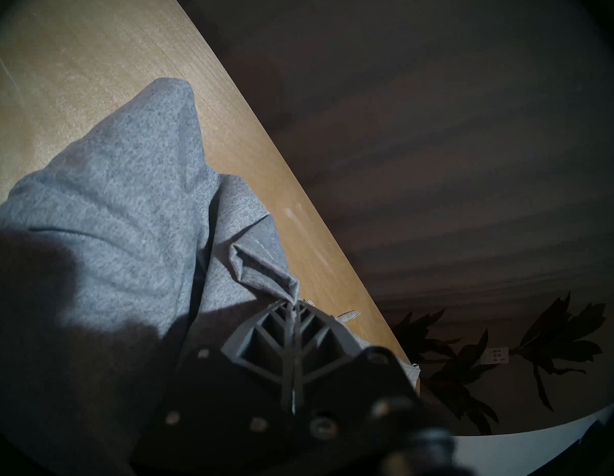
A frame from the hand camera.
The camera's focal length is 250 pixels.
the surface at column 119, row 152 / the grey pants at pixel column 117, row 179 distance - 12 millimeters.
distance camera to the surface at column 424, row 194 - 818 millimeters.
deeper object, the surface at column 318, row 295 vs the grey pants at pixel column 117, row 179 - The surface at column 318, row 295.
